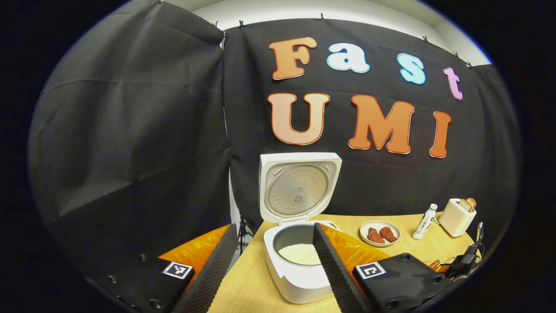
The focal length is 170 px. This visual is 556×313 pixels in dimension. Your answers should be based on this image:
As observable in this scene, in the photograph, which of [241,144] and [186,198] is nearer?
[186,198]

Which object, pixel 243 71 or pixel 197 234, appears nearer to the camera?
pixel 197 234

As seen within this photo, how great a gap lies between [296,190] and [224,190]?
664 millimetres

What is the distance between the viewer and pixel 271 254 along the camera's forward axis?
14.81 inches

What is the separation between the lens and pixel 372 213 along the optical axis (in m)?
0.838

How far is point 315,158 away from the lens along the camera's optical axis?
0.422m

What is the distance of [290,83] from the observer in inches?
32.70

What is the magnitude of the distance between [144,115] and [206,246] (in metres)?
0.596

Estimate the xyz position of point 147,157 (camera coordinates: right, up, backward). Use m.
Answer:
(-0.473, 0.002, -0.465)

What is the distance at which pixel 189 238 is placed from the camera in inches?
25.39

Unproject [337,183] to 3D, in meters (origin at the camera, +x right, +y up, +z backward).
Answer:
(0.333, -0.172, -0.871)

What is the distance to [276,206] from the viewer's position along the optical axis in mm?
477

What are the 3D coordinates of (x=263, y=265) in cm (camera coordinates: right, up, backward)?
(-5.2, -43.8, -46.8)

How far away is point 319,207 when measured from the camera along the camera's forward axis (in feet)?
1.665

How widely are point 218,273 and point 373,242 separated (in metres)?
0.680

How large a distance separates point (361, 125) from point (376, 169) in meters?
0.281

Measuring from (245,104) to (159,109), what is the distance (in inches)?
20.80

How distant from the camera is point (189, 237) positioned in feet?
2.114

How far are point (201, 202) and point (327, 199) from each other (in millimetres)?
634

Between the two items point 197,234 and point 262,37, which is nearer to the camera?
point 197,234

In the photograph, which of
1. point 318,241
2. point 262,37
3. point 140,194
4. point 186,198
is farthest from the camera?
point 262,37

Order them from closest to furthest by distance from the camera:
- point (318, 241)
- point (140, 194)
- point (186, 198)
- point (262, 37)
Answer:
point (318, 241) < point (140, 194) < point (186, 198) < point (262, 37)

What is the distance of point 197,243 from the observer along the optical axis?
99 mm
